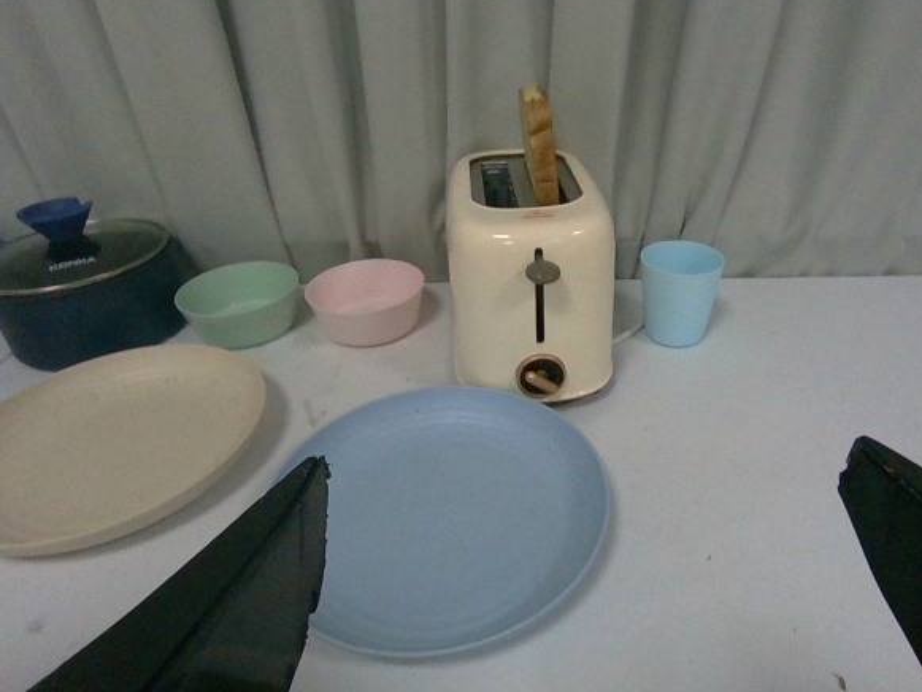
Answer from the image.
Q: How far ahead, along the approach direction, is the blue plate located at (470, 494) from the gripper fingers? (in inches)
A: ~9.6 inches
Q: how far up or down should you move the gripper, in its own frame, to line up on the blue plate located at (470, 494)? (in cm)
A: Down by 25.6 centimetres
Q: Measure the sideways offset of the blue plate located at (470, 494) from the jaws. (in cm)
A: Left by 3.6 centimetres
